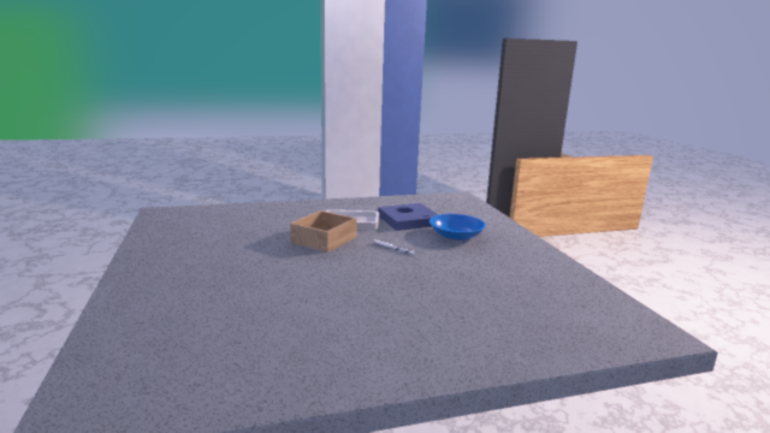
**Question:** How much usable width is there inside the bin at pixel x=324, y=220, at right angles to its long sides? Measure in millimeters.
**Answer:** 72 mm

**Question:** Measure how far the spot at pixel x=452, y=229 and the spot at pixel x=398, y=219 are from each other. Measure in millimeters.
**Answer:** 105 mm

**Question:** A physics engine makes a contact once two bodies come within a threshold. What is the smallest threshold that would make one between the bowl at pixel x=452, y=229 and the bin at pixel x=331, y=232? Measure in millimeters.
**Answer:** 135 mm

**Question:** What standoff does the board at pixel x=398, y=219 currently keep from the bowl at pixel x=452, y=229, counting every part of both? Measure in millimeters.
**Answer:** 8 mm

